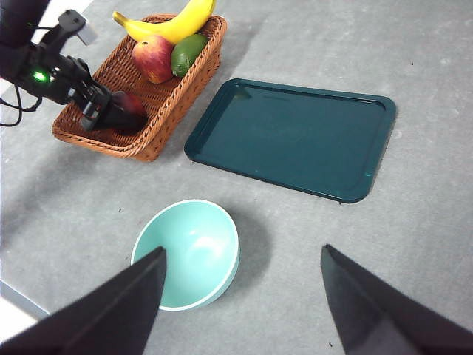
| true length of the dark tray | 26.9 centimetres |
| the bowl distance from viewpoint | 40.8 centimetres |
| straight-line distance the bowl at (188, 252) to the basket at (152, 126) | 17.7 centimetres |
